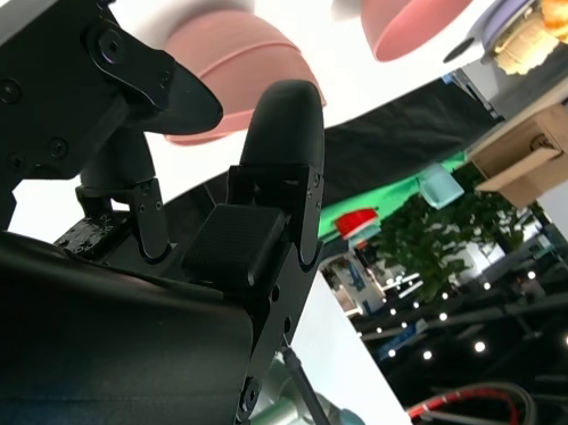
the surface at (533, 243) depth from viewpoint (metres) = 4.96
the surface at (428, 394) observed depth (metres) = 5.40
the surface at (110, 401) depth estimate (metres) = 0.06
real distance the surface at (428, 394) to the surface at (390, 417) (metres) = 3.86
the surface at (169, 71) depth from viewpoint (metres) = 0.10
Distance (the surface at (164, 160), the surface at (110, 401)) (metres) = 0.44
